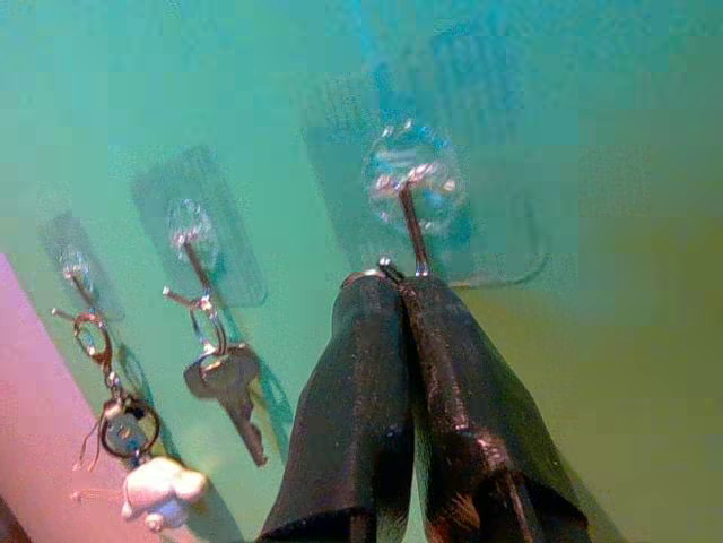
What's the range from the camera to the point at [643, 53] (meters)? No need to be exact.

about 0.08 m

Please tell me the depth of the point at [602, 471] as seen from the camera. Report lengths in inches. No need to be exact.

about 4 in

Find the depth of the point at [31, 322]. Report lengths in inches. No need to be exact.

about 12 in

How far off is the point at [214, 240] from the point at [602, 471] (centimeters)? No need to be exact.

about 13 cm

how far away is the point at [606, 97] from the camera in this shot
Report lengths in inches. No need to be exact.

about 3 in

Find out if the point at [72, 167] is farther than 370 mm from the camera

no

